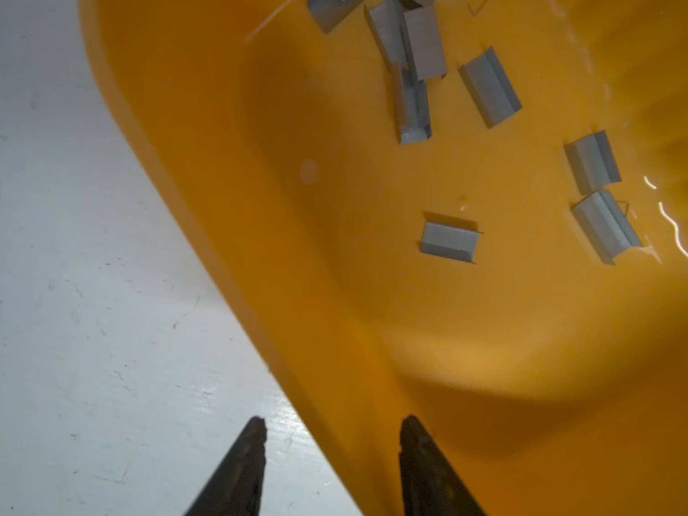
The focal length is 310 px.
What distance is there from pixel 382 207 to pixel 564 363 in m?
0.104

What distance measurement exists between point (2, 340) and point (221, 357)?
0.116 m

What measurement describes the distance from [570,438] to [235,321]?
15.9 centimetres

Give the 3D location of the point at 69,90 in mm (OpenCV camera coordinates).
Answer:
(-130, -74, 139)

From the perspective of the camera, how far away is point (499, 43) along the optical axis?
129 millimetres

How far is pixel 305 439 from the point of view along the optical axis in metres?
0.151

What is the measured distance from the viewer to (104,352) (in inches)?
5.88

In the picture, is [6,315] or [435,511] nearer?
[435,511]

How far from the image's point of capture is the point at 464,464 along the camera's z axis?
0.141 meters

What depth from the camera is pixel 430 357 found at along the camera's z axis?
142 mm

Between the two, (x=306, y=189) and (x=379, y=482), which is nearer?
(x=379, y=482)

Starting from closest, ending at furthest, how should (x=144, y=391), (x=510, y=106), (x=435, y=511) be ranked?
(x=435, y=511) < (x=510, y=106) < (x=144, y=391)

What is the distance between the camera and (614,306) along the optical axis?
0.139 meters

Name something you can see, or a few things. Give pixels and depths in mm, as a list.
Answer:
- staples (424, 41): 124 mm

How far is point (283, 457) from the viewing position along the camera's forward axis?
0.497 ft

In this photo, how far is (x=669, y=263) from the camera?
0.137 meters

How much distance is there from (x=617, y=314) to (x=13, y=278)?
286 millimetres

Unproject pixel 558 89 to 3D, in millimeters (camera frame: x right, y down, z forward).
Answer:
(88, -65, 131)
